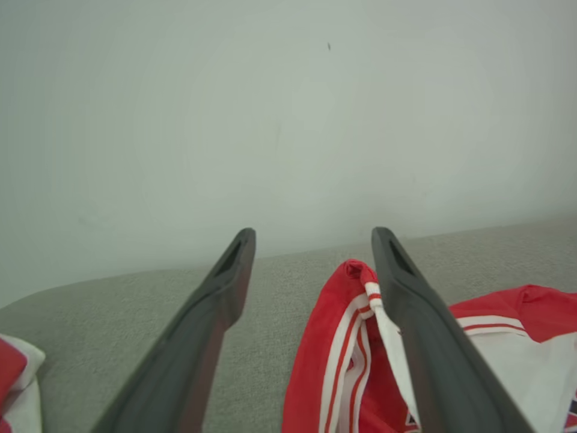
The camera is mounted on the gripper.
1. closer one? the spot at pixel (x=264, y=331) / the spot at pixel (x=209, y=147)
A: the spot at pixel (x=264, y=331)
B: the spot at pixel (x=209, y=147)
A
2. Quick one: the spot at pixel (x=39, y=238) nearer the lens than the spot at pixel (x=124, y=33)?
A: Yes
B: No
B
3. How far back from the lens is the spot at pixel (x=226, y=143)?
A: 424 mm
B: 278 mm
C: 647 mm
A
4. quick q: the spot at pixel (x=118, y=140) under 800 mm from the cam?
A: Yes
B: No
A
5. Camera distance of the spot at pixel (x=51, y=225)?
A: 808 mm
B: 440 mm
C: 1484 mm
B
